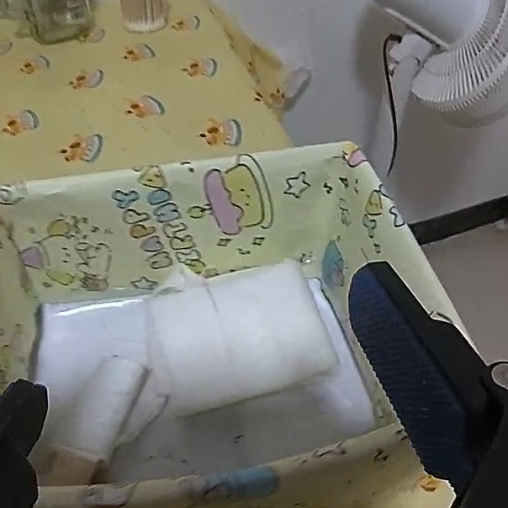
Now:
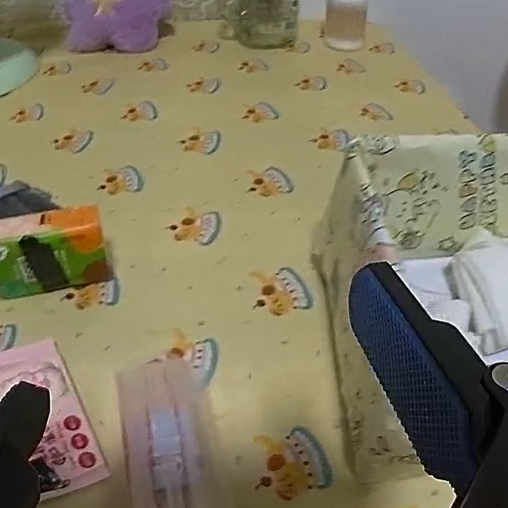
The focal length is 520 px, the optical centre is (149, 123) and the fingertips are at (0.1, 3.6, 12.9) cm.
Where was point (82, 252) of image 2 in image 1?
out of view
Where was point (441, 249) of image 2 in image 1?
[138, 289]
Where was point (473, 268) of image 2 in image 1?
[154, 319]
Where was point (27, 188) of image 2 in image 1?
out of view
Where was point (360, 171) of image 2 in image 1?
out of view
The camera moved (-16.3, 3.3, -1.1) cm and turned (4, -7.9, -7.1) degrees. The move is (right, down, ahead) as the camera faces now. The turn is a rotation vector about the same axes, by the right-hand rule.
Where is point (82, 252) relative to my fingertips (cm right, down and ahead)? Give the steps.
Match in image 1: out of view, so can't triangulate
Depth: about 29.4 cm
Right of the camera: about -3.9 cm
Down from the camera: about 7.5 cm
From the fingertips = (right, down, depth) - fingertips = (-3.9, 7.5, 29.4) - (0.1, 3.6, 12.9) = (-4.0, 3.9, 16.5) cm
If I closed now, would that point be between the fingertips? no
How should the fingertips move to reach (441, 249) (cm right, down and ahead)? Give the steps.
Match in image 1: (138, 289)
Lens distortion: too large to triangulate
Depth: about 28.0 cm
Right of the camera: about 18.2 cm
Down from the camera: about 7.8 cm
From the fingertips = (right, down, depth) - fingertips = (18.2, 7.8, 28.0) - (0.1, 3.6, 12.9) = (18.1, 4.2, 15.1) cm
If I closed now, would that point be between the fingertips? no
